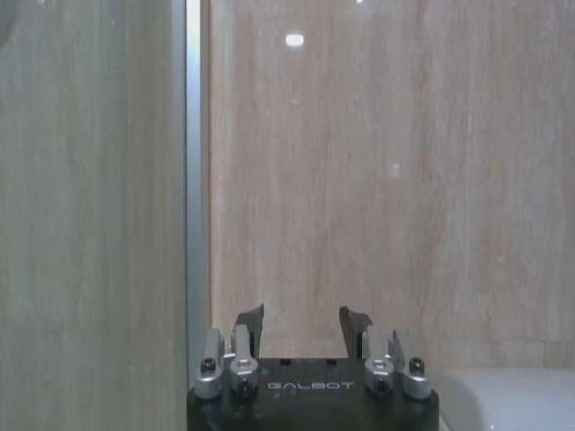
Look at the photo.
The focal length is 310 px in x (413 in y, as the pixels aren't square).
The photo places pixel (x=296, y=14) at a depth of 50 centimeters.
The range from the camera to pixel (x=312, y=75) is 50 centimeters.
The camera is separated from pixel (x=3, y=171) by 49 centimeters.
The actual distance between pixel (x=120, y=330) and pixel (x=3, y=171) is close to 26 centimeters.
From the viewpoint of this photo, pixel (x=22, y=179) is 48 centimeters away.
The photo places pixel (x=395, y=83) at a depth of 49 centimeters.
